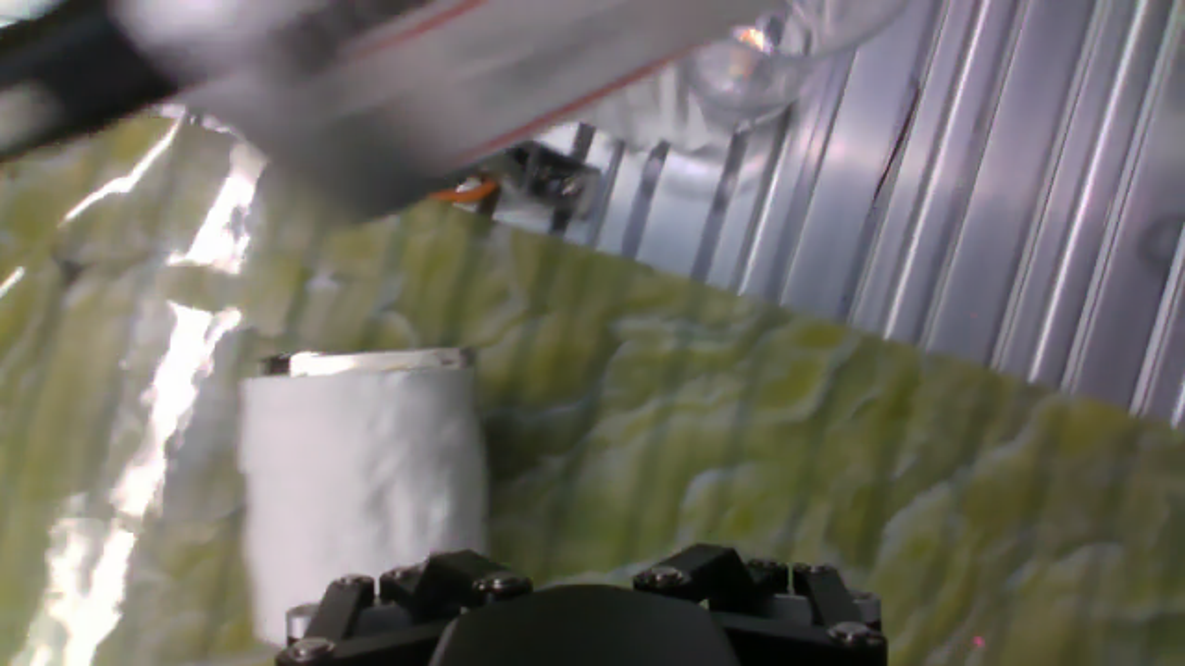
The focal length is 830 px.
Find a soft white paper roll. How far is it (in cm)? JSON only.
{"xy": [360, 446], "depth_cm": 32.5}
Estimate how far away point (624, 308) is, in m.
0.441
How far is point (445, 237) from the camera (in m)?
0.440
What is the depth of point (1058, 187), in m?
0.445
